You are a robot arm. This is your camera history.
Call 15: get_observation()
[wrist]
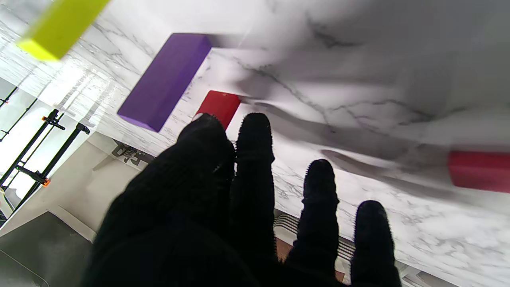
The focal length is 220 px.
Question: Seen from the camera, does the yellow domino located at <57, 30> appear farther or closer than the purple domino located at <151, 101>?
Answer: Closer.

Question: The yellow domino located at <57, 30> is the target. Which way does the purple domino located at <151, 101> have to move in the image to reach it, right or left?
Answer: Left.

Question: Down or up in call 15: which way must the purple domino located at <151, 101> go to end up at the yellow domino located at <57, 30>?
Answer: Up.

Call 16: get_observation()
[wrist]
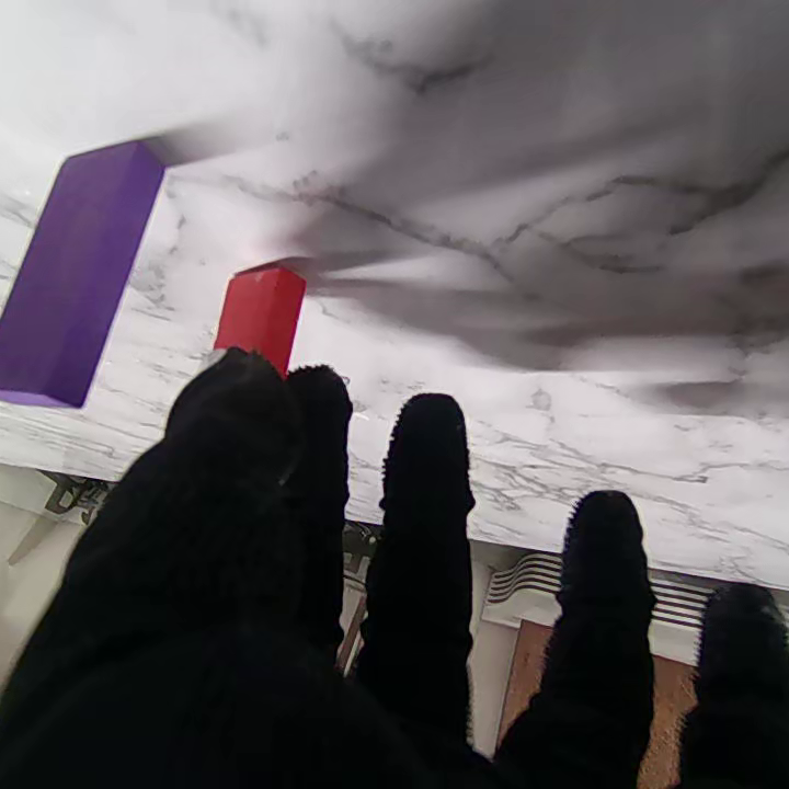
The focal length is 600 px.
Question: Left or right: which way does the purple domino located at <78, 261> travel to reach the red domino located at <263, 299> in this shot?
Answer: Right.

